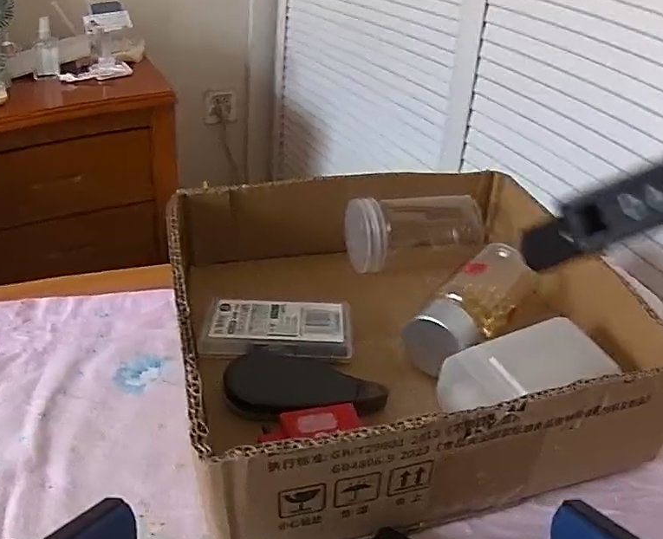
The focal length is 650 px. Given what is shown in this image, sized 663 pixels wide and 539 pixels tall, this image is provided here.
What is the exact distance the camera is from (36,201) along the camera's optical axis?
42.81 inches

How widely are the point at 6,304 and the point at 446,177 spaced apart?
0.340 m

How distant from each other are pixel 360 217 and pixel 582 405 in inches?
8.53

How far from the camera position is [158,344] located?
1.324ft

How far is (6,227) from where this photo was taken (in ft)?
3.560

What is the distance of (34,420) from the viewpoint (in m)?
0.338

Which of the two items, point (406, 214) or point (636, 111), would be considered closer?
point (406, 214)

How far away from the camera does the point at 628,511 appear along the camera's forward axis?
0.302m

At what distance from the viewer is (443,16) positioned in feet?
2.935

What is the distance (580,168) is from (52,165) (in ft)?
2.827

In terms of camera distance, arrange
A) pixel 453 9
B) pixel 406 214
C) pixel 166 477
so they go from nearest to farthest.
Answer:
pixel 166 477, pixel 406 214, pixel 453 9

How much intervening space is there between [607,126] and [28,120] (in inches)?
35.07

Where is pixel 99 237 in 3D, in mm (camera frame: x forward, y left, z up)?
(1187, 444, 70)

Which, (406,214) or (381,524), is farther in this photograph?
(406,214)

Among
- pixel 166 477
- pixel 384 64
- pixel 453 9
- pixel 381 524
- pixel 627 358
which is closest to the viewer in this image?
pixel 381 524

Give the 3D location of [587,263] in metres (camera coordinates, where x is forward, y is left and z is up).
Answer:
(0.388, -0.162, 0.006)

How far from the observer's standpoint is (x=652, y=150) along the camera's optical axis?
59.2 centimetres

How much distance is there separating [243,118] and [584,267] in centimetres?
135.0

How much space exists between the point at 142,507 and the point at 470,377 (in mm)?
178

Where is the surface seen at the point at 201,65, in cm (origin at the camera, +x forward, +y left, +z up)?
(150.8, 31.5, 50.4)

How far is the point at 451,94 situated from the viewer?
88.3 cm

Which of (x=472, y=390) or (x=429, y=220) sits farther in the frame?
(x=429, y=220)

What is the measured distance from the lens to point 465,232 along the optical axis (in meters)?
0.465
